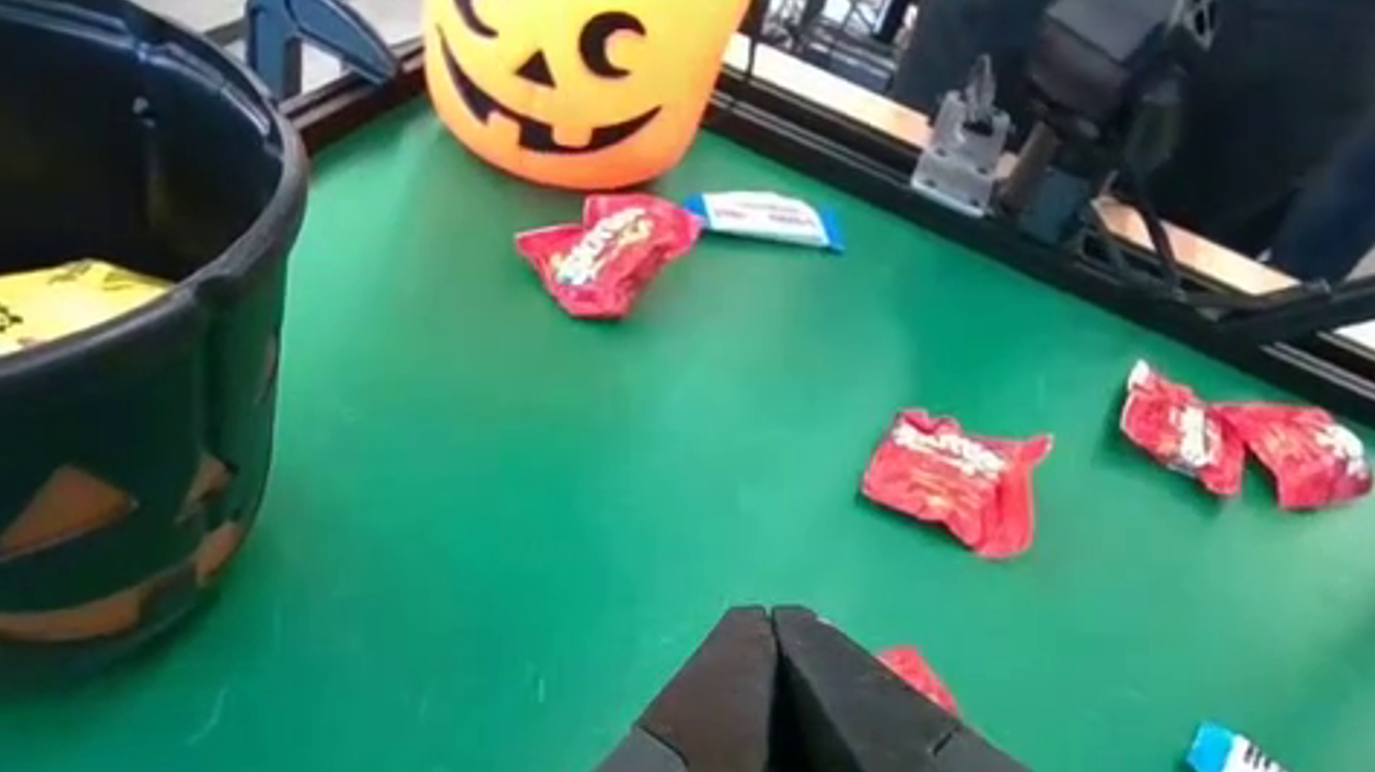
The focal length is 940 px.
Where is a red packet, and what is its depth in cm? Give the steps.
Location: (947, 477)
Edges: (869, 465), (1030, 499)
Size in the image = sqrt((1030 - 869)^2 + (499 - 465)^2) = 165 px
Physical size ≈ 7.4 cm
Depth = focal length * physical size / size in the image = 940 * 7.4 / 165 = 42.2 cm
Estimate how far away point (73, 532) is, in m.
0.205
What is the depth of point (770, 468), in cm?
40.4
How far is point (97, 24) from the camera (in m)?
0.263
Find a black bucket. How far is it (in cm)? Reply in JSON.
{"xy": [10, 129], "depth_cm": 27.7}
